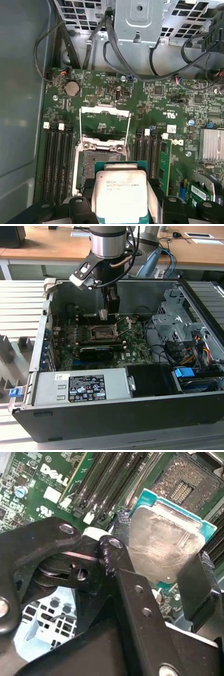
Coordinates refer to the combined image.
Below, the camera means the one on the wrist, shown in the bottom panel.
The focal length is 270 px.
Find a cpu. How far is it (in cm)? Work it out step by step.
Pixel: (163, 540)
Endpoints: (130, 525), (191, 557)
Size in pixels = √((191 − 130)² + (557 − 525)²) = 69 px
Real size ≈ 3.9 cm
Depth = focal length × real size ÷ size in pixels = 270 × 3.9 ÷ 69 = 15.3 cm
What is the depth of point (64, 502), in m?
0.226
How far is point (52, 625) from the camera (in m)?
0.311
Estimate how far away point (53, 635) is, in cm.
24.2
